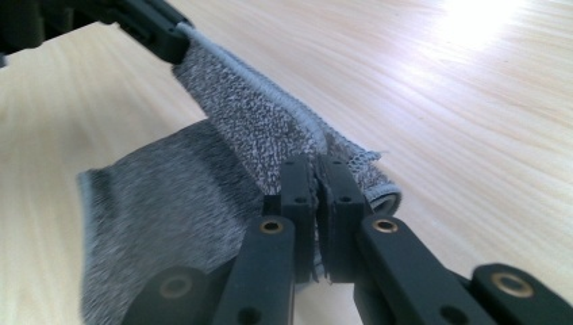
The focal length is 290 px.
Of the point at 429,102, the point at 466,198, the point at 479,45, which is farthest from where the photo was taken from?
the point at 479,45

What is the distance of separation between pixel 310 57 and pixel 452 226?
0.203 metres

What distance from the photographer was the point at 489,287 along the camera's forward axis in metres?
0.053

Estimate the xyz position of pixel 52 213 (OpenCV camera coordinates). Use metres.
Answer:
(-0.165, 0.035, 0.206)

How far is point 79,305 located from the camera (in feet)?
0.528

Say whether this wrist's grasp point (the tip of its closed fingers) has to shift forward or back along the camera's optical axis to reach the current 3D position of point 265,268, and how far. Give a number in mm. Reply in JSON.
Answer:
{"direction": "back", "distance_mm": 56}

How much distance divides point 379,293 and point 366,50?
0.885 feet

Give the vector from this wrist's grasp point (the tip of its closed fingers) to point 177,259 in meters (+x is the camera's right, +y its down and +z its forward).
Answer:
(-0.071, 0.047, 0.057)

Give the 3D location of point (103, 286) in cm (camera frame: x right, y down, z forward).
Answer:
(-10.2, 6.9, 16.4)

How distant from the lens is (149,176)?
213 millimetres

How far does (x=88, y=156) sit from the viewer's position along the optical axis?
0.787 feet

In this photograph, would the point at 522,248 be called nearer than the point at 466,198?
Yes

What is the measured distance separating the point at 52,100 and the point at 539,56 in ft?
1.519

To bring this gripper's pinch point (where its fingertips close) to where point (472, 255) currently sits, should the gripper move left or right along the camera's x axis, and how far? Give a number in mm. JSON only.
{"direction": "right", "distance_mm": 88}

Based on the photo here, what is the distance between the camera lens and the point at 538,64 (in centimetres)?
24.0

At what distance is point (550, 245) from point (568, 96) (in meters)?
0.131

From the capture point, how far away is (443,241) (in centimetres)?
15.8

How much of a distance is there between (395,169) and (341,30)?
7.73 inches

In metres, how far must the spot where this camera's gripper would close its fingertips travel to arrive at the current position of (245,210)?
0.083

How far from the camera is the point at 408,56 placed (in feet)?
0.893

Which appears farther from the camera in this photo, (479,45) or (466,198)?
(479,45)

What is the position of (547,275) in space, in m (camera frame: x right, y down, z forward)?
(0.127, 0.054, 0.141)

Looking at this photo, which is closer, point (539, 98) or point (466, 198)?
point (466, 198)

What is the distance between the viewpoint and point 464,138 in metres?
0.201

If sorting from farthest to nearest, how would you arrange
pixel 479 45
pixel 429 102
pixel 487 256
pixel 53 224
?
pixel 479 45, pixel 429 102, pixel 53 224, pixel 487 256

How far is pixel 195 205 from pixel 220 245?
36 millimetres

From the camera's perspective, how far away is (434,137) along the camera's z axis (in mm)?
206
